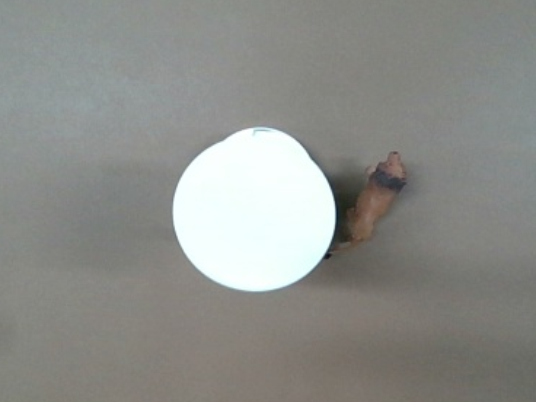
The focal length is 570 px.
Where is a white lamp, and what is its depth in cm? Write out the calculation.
Position in the image: (254, 211)
Opposite edges: (209, 147), (297, 279)
Span in the image = √((297 − 209)² + (279 − 147)²) = 159 px
True span ≈ 11.4 cm
Depth = focal length × true span ÷ span in the image = 570 × 11.4 ÷ 159 = 40.9 cm
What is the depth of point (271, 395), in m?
0.657
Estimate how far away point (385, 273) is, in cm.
63.0
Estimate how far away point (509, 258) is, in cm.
62.6
